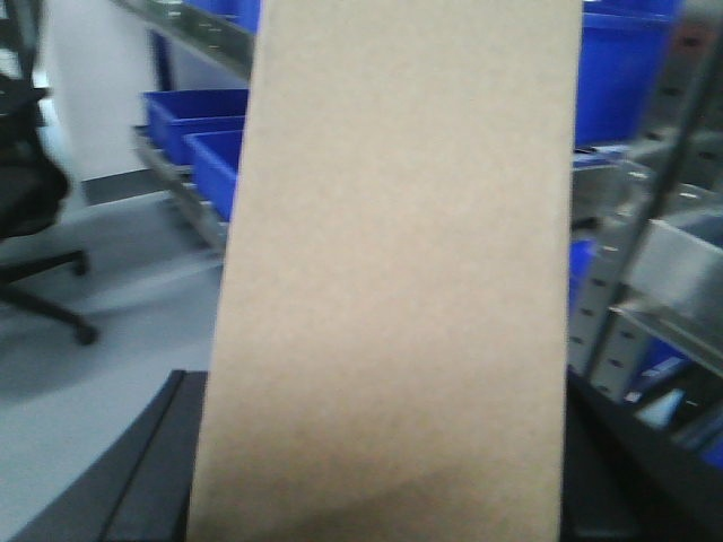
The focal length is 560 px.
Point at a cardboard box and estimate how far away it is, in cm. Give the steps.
Position in the image: (397, 261)
Edge pixels: (225, 264), (566, 278)
Apparent span = sqrt((566 - 225)^2 + (278 - 264)^2) = 341 px
True span: about 4.9 cm
Distance = focal length * true span / apparent span = 560 * 4.9 / 341 = 8.0 cm
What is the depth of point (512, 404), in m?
0.08
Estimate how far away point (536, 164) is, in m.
0.08
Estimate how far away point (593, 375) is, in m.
0.74
